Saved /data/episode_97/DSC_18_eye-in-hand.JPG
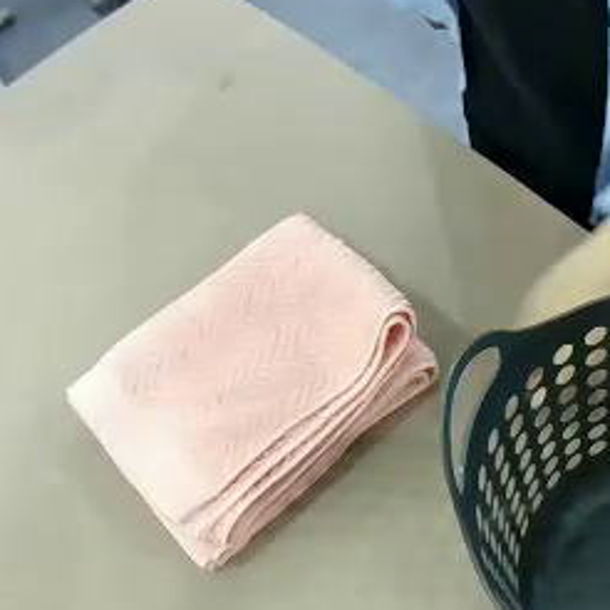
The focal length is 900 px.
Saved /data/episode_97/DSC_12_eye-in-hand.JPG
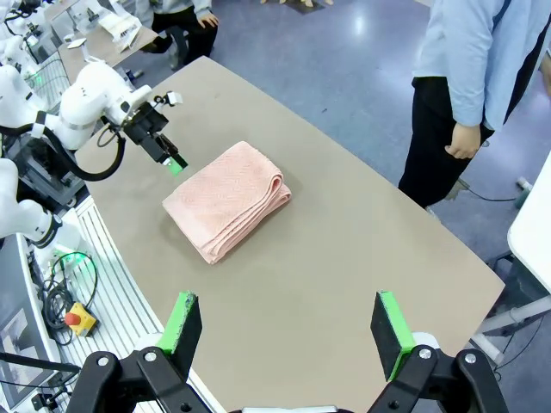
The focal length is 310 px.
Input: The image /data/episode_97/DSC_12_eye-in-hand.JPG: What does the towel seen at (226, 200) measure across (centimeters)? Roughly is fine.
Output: 24cm
